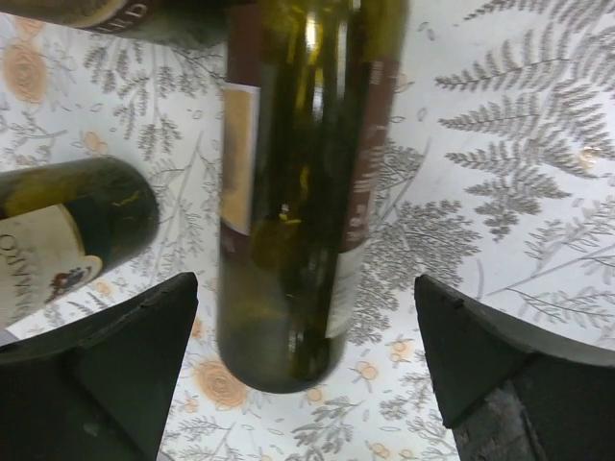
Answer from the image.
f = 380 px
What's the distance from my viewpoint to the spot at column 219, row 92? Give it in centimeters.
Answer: 21.9 cm
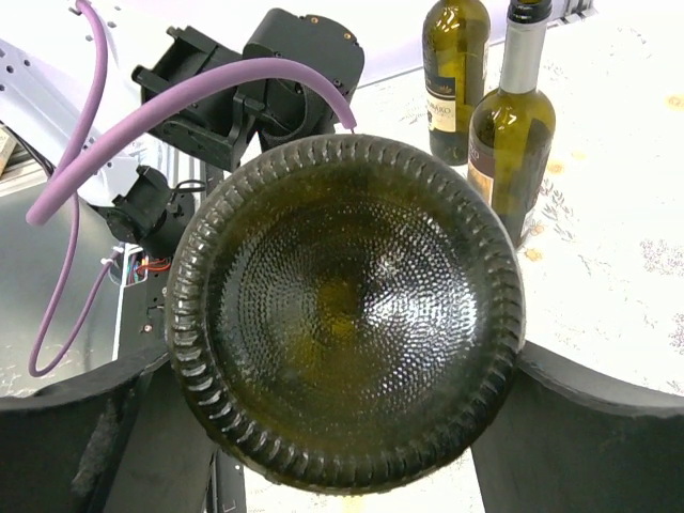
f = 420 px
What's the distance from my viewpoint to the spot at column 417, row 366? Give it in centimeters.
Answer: 8.9 cm
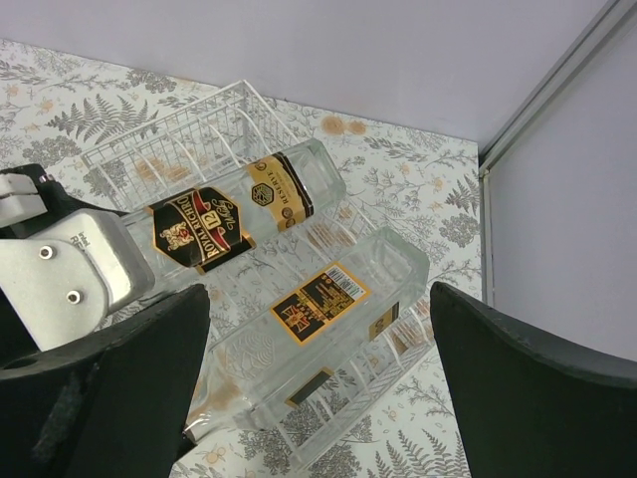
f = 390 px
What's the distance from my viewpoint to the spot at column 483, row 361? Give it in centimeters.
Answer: 10.1 cm
